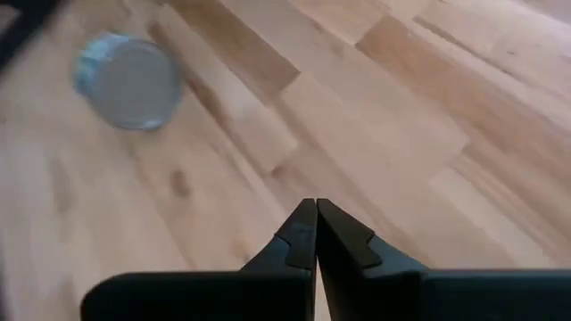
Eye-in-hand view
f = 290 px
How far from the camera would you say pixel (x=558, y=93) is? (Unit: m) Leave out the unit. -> 0.176
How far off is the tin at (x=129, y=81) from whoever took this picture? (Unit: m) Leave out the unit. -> 0.265
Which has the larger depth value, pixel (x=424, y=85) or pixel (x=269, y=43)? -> pixel (x=269, y=43)
